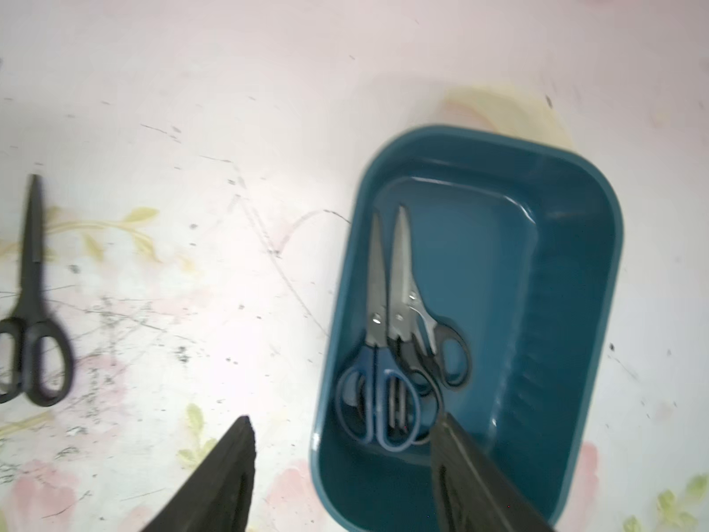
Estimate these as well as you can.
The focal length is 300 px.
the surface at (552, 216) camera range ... 23.0 cm
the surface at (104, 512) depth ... 24.9 cm
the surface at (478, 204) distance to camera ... 25.0 cm
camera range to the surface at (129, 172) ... 23.5 cm
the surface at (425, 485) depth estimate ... 23.7 cm
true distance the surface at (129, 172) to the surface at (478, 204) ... 28.9 cm
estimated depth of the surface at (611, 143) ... 25.6 cm
